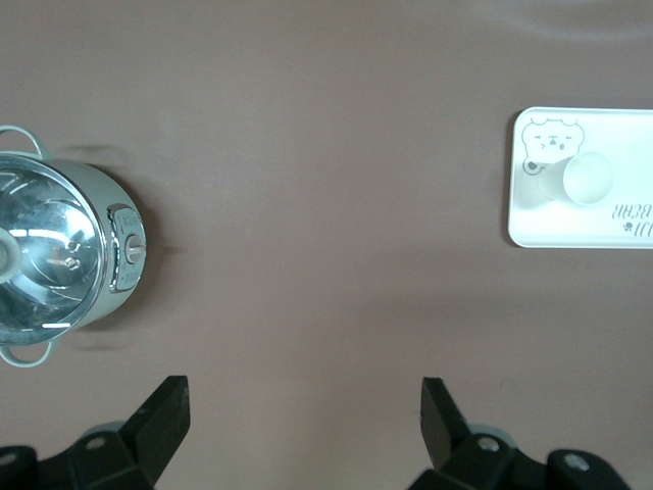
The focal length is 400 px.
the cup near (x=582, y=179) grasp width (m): 0.07
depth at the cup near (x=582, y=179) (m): 0.58
